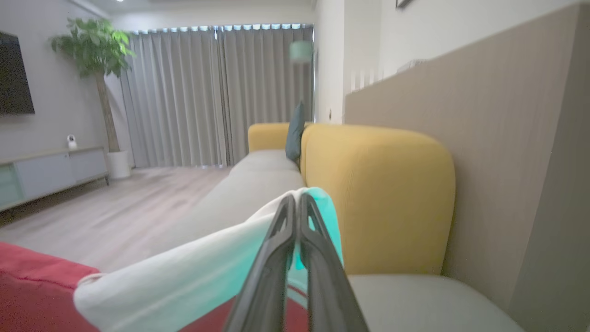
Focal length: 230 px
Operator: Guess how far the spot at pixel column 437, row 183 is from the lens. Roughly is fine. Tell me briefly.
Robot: Close to 559 mm.
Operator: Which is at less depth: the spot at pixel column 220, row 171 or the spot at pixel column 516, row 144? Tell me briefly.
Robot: The spot at pixel column 516, row 144, it seems.
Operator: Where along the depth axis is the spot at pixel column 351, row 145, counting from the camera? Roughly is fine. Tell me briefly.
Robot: Depth: 610 mm.
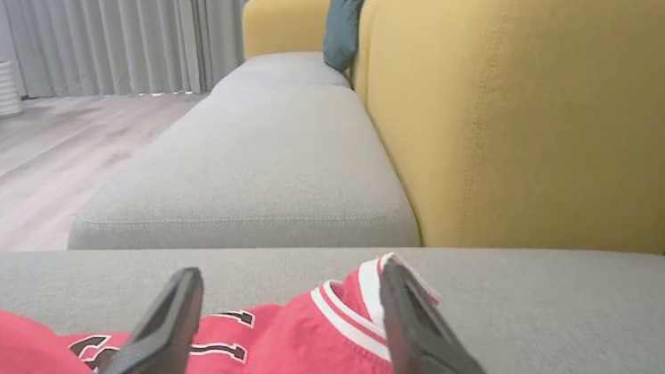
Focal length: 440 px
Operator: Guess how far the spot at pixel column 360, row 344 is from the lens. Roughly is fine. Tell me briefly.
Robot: Close to 256 mm.
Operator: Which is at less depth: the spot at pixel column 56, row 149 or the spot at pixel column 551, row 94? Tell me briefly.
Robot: The spot at pixel column 551, row 94, it seems.
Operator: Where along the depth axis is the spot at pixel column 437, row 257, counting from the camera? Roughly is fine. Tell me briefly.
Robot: Depth: 478 mm.
